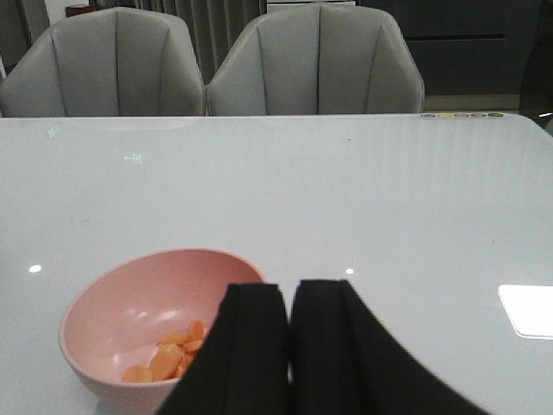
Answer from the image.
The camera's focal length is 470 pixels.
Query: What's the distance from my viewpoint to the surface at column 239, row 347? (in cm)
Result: Seen from the camera, the surface at column 239, row 347 lies at a depth of 9.0 centimeters.
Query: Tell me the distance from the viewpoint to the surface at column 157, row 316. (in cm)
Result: The range from the camera to the surface at column 157, row 316 is 38.3 centimeters.
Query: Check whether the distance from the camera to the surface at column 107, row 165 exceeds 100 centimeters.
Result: No.
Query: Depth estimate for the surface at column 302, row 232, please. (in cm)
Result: The range from the camera to the surface at column 302, row 232 is 50.3 centimeters.
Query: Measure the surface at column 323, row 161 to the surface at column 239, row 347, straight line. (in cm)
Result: Measured point to point, the surface at column 323, row 161 and the surface at column 239, row 347 are 59.0 centimeters apart.
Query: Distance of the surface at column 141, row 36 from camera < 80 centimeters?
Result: No.
